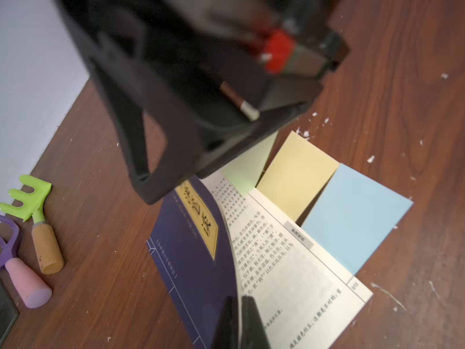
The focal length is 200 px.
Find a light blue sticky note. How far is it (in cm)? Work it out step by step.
Pixel: (355, 213)
Edges: (325, 249), (377, 183)
Size in the image = sqrt((377 - 325)^2 + (249 - 183)^2) = 84 px
True size: about 7.2 cm
Depth = focal length * true size / size in the image = 200 * 7.2 / 84 = 17.1 cm
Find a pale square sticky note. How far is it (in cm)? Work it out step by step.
Pixel: (301, 169)
Edges: (275, 205), (316, 147)
Size in the image = sqrt((316 - 275)^2 + (205 - 147)^2) = 71 px
True size: about 7.0 cm
Depth = focal length * true size / size in the image = 200 * 7.0 / 71 = 19.7 cm
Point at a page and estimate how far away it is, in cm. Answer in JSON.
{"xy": [307, 302], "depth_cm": 16.5}
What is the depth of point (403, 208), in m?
0.16
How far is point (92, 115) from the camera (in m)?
0.37
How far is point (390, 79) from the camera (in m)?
0.20
